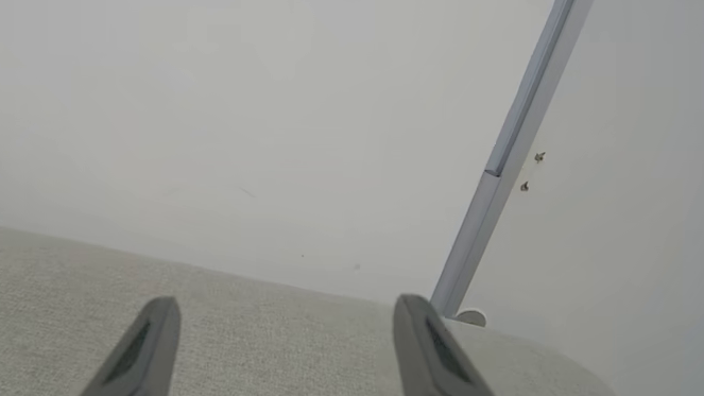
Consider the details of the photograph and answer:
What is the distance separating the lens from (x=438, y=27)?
52.1cm

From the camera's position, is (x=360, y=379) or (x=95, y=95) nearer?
(x=360, y=379)

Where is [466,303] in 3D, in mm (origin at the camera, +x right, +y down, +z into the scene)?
(143, 135, 696)

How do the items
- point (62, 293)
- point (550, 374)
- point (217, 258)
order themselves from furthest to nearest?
point (217, 258), point (550, 374), point (62, 293)

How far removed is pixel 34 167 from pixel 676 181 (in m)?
0.725

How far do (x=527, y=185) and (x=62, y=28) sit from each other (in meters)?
0.522

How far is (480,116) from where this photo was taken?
56.5 cm

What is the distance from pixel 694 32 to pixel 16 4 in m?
0.678

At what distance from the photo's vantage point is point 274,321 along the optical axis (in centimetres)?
37.3

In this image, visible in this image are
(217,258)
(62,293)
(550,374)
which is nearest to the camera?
(62,293)

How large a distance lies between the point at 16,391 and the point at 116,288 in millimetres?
113

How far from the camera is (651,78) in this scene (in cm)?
61.0

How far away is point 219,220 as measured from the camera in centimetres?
56.2

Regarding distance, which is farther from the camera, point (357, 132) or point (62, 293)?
point (357, 132)

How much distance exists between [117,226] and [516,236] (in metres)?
0.468

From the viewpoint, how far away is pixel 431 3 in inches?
20.18

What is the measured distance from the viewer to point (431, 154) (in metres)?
0.573

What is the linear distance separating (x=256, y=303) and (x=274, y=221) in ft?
0.638

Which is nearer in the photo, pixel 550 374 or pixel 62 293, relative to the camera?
pixel 62 293

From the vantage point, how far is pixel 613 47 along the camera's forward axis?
1.929ft

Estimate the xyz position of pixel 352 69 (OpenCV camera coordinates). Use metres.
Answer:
(-0.002, -0.125, 0.523)

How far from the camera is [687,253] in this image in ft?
2.343

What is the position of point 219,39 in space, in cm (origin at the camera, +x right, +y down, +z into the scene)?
(-12.7, -15.0, 49.1)
